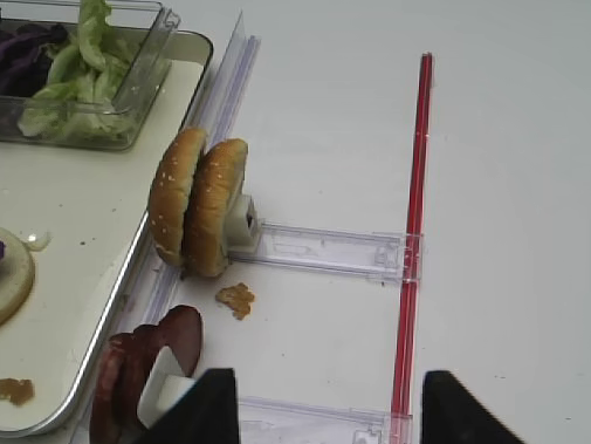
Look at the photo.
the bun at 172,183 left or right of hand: left
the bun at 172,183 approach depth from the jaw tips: 21.4 cm
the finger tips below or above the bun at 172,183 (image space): below
